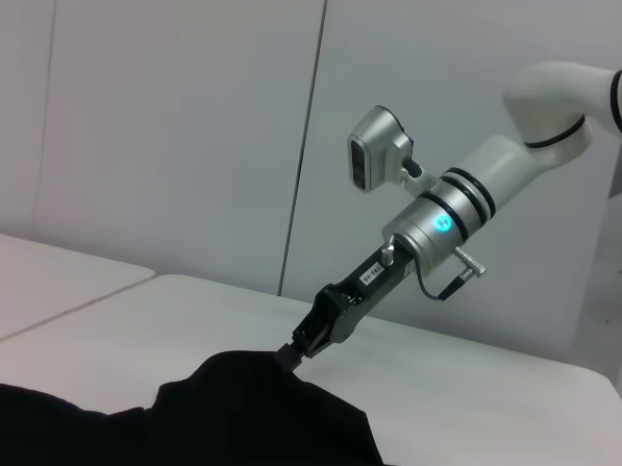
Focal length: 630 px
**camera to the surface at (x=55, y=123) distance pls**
941mm

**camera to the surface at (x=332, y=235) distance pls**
878mm

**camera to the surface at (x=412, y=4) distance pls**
815mm

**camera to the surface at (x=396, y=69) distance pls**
830mm

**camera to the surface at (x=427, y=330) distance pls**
830mm

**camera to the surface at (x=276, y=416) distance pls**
491mm

